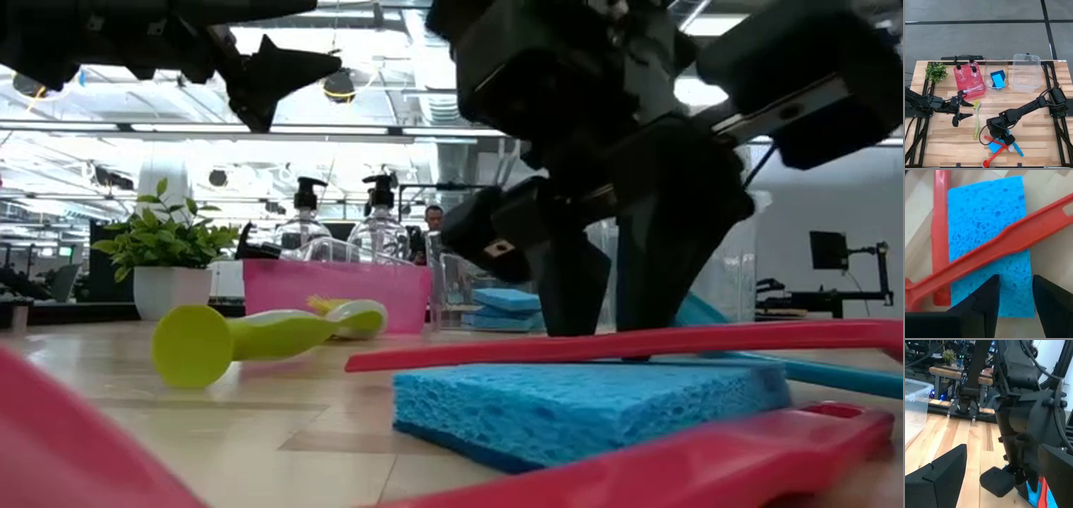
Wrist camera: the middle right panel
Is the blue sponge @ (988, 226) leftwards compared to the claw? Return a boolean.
True
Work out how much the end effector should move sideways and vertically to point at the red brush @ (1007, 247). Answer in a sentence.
I'd say 7 mm left and 24 mm up.
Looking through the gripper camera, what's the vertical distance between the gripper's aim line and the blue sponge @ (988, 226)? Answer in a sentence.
Moving 36 mm up aligns it.
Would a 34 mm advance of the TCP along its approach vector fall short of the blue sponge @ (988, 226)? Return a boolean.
False
